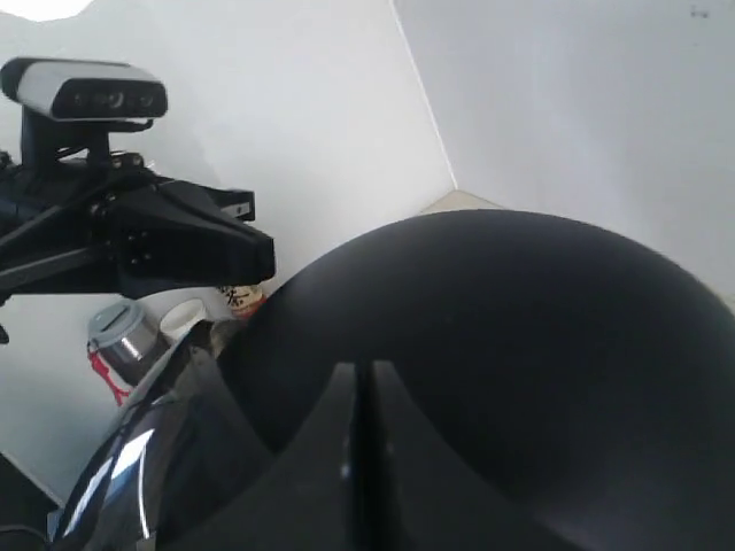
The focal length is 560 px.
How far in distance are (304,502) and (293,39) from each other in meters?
0.899

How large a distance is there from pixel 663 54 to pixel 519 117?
0.860ft

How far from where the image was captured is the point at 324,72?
3.033ft

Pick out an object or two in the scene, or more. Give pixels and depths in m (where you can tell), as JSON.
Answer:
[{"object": "metal cup", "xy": [128, 338], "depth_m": 1.018}, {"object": "shell", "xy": [517, 311]}]

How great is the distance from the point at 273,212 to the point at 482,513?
95.4 cm

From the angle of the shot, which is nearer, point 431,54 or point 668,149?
point 668,149

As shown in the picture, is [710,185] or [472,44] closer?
[710,185]

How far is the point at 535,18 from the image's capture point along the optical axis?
0.646 m

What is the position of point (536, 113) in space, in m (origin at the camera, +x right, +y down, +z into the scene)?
(0.220, -0.180, 0.736)

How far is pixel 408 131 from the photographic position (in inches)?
40.27

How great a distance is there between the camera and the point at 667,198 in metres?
0.615

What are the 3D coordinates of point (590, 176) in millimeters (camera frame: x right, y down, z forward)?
(281, -95, 712)

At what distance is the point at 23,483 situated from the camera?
1.293 metres

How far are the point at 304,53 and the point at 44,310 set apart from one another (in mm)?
686

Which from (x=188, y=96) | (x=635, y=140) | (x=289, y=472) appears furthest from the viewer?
(x=188, y=96)

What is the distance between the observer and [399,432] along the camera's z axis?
0.288 feet

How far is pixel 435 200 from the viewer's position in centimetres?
109.3

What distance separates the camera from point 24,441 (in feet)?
3.894
